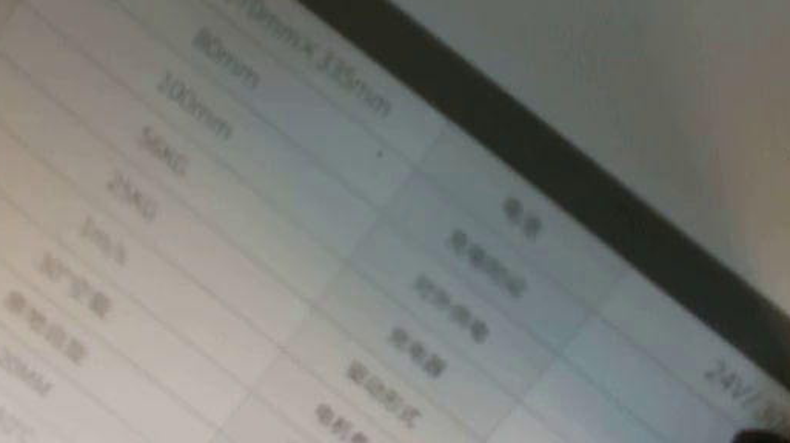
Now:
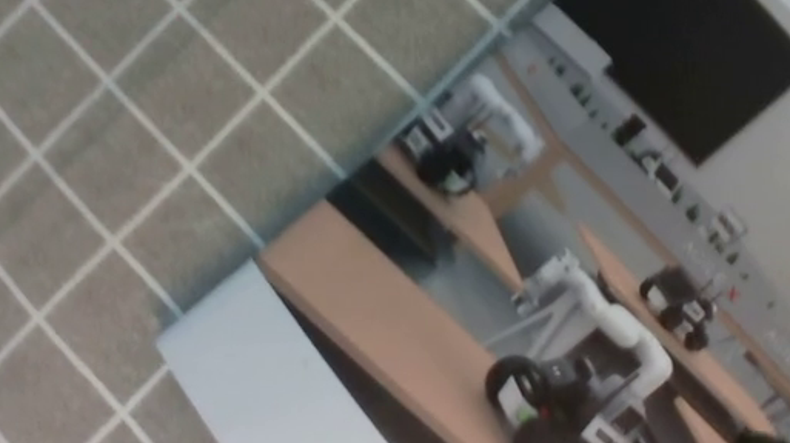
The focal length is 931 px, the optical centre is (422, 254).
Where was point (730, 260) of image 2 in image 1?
out of view
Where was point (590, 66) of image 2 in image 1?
out of view
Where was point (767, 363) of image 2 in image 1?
out of view
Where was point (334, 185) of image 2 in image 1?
out of view
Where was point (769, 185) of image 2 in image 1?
out of view
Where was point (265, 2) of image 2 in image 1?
out of view
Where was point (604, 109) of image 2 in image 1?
out of view
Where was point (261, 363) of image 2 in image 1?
out of view
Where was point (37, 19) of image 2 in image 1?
out of view
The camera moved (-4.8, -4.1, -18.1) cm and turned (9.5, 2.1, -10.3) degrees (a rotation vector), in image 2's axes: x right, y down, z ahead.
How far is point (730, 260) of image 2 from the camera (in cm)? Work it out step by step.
In image 1: out of view, so can't triangulate
Estimated depth ≈ 30.8 cm
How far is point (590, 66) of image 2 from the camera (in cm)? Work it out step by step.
In image 1: out of view, so can't triangulate
Estimated depth ≈ 32.5 cm
